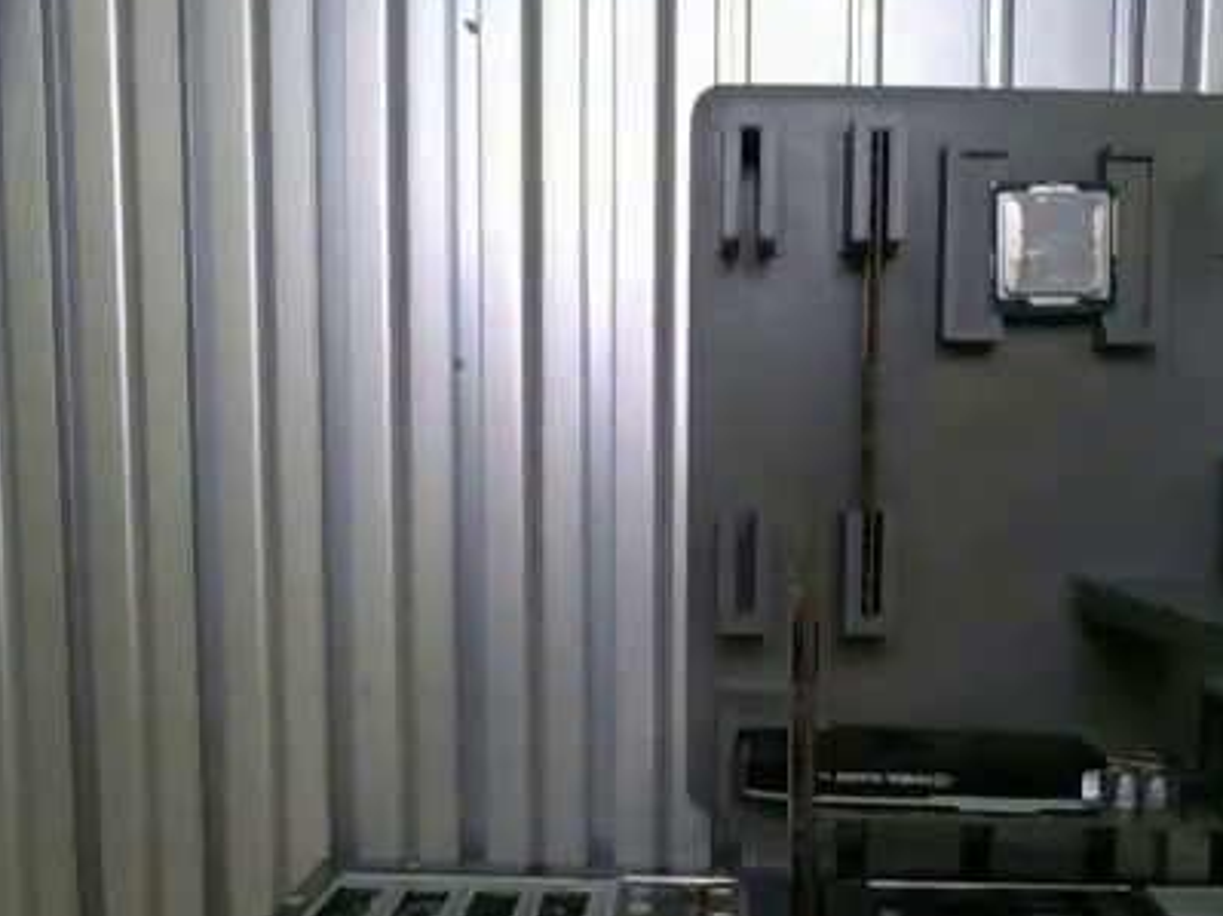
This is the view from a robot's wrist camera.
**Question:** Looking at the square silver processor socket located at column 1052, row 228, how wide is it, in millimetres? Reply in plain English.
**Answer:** The true width of the square silver processor socket located at column 1052, row 228 is 32 mm.

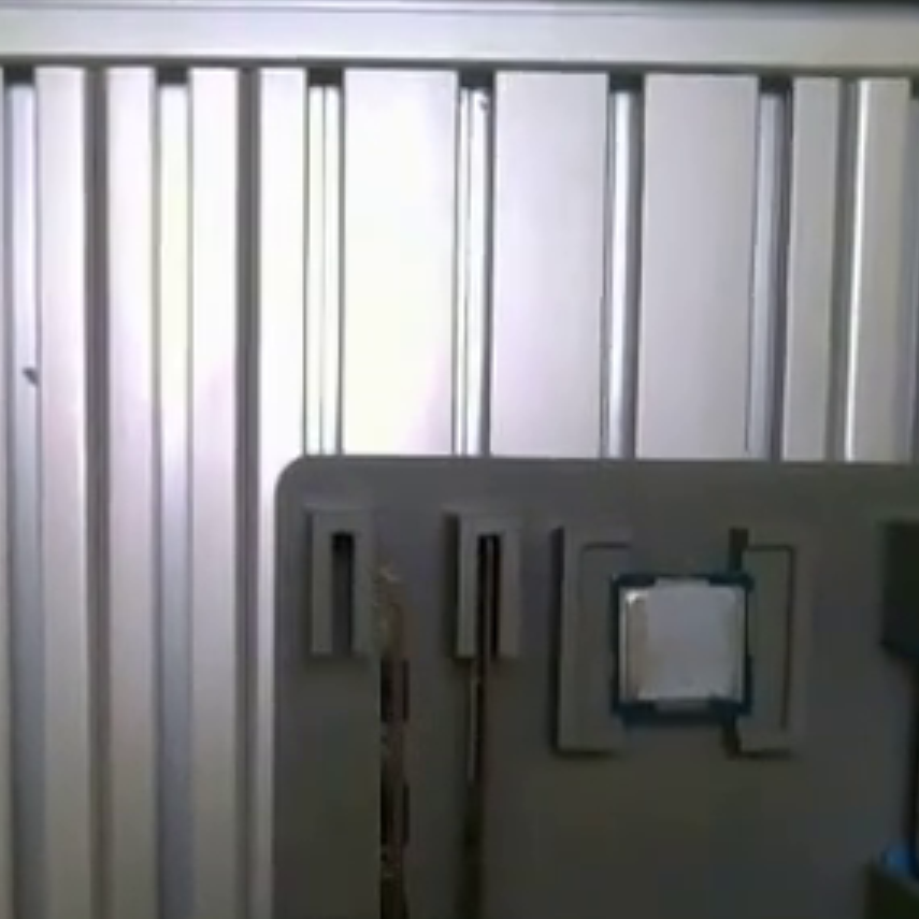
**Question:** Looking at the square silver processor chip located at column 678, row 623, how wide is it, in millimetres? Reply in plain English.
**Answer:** The true width of the square silver processor chip located at column 678, row 623 is 33 mm.

